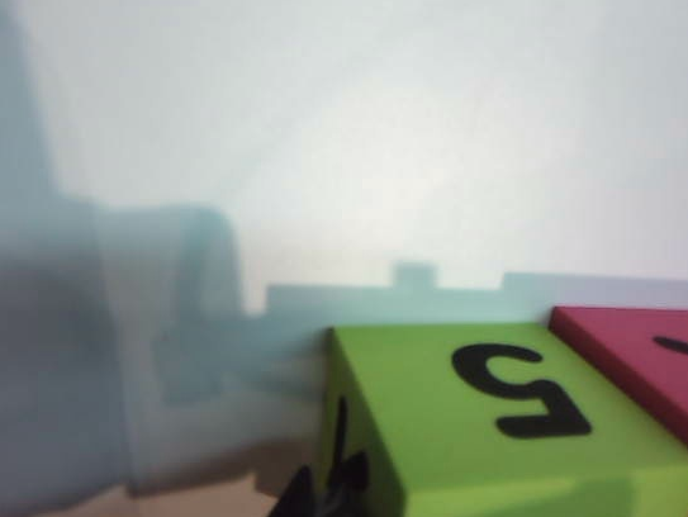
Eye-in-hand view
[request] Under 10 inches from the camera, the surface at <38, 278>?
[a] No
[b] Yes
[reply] b
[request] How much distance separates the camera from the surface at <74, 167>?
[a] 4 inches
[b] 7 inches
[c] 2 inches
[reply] a
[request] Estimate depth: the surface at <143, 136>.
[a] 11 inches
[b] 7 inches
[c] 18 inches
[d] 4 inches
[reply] d
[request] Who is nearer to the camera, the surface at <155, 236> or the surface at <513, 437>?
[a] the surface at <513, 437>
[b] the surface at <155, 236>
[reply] a
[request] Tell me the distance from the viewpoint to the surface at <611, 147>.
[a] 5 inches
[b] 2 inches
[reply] a
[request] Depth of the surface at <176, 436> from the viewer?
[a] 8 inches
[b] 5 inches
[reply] b
